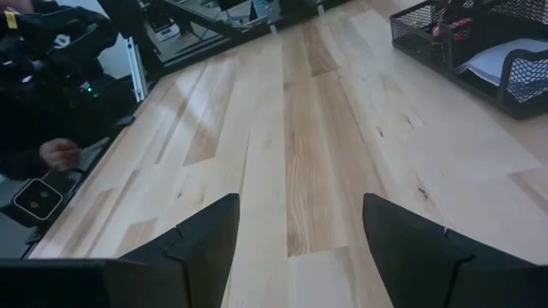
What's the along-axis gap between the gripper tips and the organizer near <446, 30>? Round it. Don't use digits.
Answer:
eighteen centimetres
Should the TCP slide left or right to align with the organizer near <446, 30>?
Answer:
right
